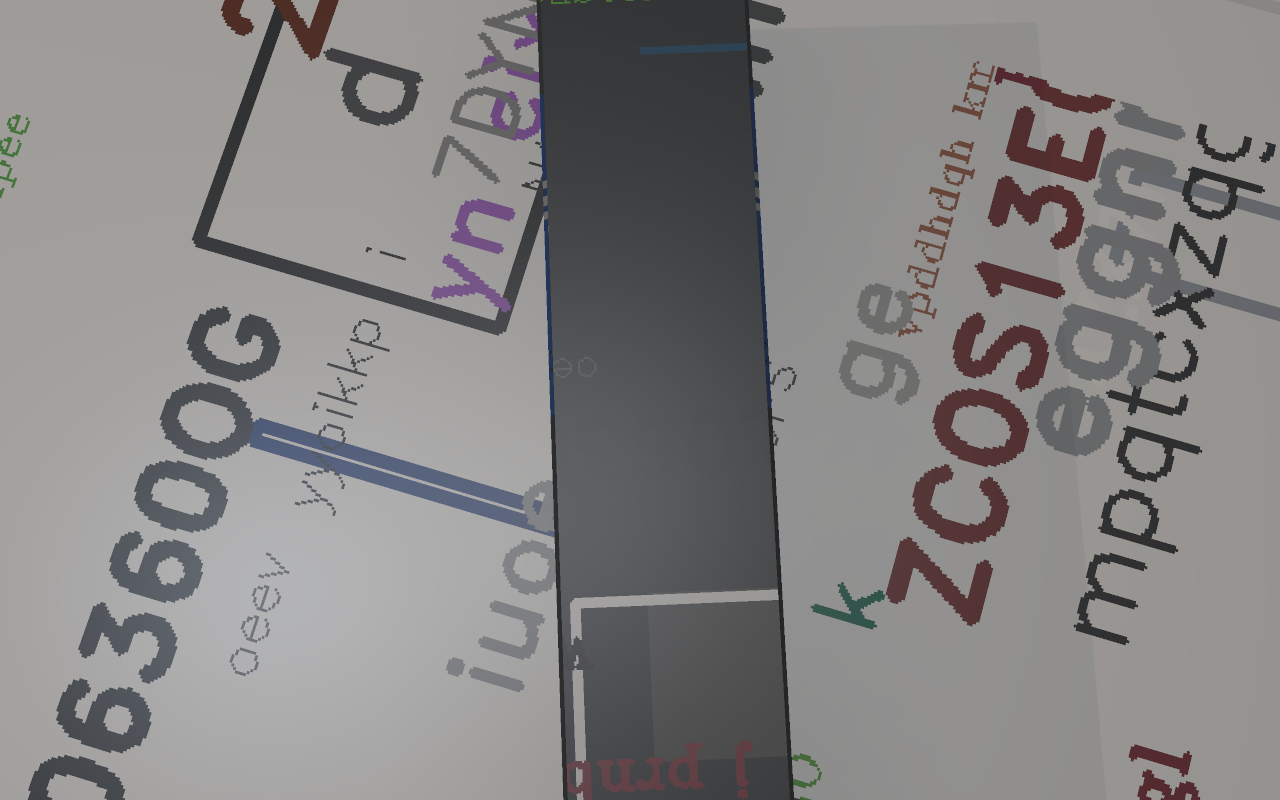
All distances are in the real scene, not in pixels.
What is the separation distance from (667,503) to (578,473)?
0.054 feet

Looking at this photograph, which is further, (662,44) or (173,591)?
(173,591)

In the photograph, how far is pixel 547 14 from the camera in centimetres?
32.1

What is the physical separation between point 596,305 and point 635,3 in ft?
0.190

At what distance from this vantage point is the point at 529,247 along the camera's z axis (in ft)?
1.173

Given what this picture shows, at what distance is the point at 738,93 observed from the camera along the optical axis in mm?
318

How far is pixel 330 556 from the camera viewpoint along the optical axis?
346 millimetres

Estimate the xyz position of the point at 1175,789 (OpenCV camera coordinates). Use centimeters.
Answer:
(10.4, 7.6, 33.8)

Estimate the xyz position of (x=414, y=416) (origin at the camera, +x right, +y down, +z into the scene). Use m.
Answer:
(-0.046, 0.003, 0.351)

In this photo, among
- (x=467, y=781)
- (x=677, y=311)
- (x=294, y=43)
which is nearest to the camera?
(x=677, y=311)

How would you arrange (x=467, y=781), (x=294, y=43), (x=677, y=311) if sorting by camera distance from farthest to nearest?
(x=294, y=43) → (x=467, y=781) → (x=677, y=311)

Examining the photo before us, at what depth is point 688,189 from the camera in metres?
0.315

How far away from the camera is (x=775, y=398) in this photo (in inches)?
13.85

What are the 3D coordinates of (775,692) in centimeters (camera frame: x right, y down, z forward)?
(2.3, 5.0, 29.8)

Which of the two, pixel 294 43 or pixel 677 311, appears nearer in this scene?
pixel 677 311

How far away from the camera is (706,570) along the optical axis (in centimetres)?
30.2

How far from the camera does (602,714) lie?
29.8cm

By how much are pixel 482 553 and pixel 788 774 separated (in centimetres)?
8.3

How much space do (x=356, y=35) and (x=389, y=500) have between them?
99 mm

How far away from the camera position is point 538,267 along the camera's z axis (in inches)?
14.04

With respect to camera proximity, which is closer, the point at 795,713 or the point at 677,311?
the point at 677,311

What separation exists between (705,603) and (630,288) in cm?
5.8
